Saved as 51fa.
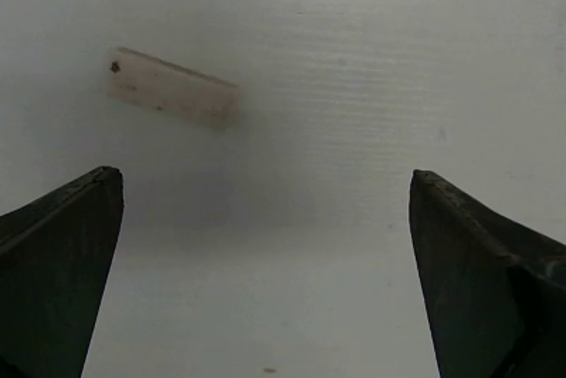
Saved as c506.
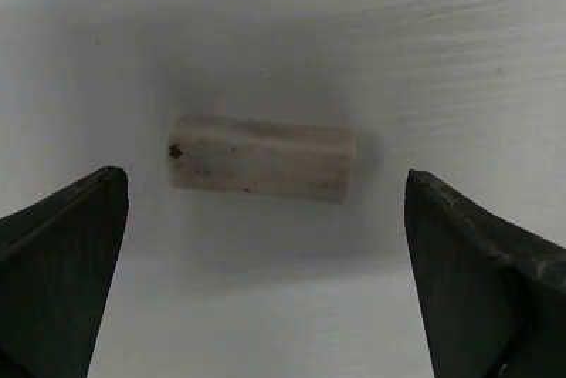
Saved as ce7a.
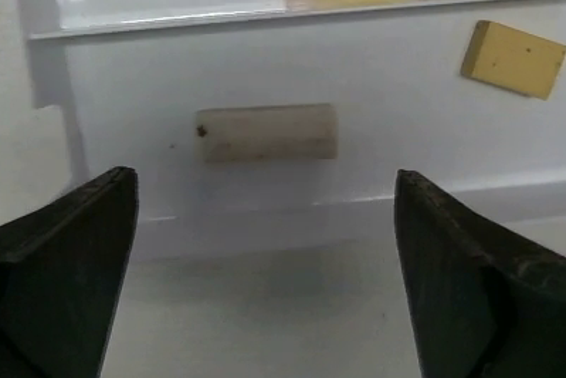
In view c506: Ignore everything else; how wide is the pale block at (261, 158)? 2.1 centimetres
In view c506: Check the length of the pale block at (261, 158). 5.3 centimetres
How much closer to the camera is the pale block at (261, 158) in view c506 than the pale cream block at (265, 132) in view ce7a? 6.2 centimetres
